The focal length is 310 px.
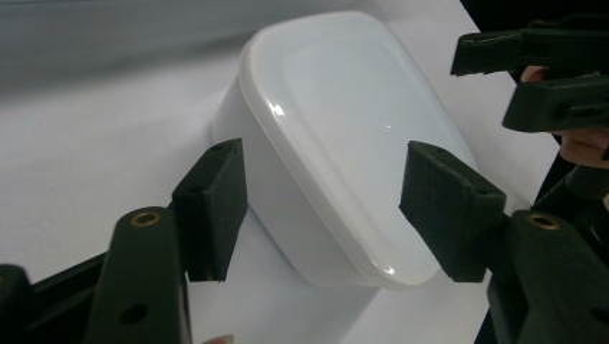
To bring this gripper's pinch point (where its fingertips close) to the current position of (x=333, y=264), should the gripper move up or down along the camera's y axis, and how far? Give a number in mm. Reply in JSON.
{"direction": "down", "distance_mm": 45}

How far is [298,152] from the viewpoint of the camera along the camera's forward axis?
114 millimetres

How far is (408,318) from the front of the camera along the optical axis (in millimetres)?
197

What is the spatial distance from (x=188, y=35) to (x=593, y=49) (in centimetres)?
23.3

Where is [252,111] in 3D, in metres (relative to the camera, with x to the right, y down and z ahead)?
(-0.020, -0.023, 0.119)

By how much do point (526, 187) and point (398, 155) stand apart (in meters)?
0.320

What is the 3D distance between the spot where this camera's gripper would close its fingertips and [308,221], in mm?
37

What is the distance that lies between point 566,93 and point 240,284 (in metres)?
0.167

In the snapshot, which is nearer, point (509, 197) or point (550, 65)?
point (550, 65)

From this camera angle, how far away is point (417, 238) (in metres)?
0.132

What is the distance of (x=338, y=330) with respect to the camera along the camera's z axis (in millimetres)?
166

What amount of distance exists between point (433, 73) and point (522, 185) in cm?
17.4

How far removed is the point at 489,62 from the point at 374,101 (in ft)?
0.312

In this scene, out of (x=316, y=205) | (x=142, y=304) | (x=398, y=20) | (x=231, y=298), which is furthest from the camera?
(x=398, y=20)

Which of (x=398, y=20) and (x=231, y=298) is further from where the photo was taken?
(x=398, y=20)

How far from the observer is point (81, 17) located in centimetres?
15.0

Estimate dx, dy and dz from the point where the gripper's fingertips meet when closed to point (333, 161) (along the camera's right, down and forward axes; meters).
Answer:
(0.007, 0.000, 0.013)

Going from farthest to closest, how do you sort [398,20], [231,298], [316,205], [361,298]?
[398,20]
[361,298]
[231,298]
[316,205]

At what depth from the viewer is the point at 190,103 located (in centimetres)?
16.6

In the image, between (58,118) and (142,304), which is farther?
(58,118)

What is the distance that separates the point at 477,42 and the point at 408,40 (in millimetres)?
161

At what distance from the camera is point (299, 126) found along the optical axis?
4.58 inches

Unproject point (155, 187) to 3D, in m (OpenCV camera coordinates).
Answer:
(-0.068, 0.007, 0.142)

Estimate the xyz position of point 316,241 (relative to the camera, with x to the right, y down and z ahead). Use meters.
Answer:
(0.005, 0.031, 0.137)

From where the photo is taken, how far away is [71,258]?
0.383ft

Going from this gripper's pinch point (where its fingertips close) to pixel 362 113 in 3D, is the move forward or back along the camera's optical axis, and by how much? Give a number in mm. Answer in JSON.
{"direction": "forward", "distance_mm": 33}

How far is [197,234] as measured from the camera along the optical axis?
0.075 metres
